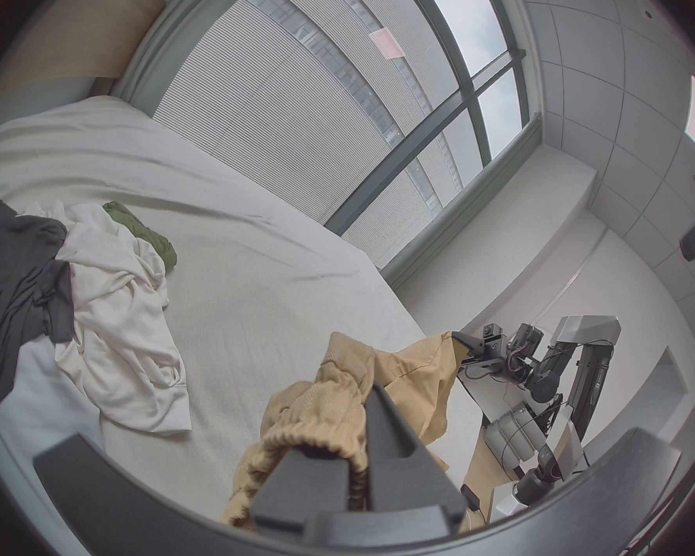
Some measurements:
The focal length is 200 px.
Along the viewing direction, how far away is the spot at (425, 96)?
112 centimetres
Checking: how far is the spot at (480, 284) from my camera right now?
179 centimetres
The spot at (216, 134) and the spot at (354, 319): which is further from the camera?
the spot at (216, 134)
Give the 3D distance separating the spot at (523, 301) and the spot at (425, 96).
247 centimetres
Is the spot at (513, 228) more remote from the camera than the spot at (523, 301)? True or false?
false
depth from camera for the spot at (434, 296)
204 centimetres
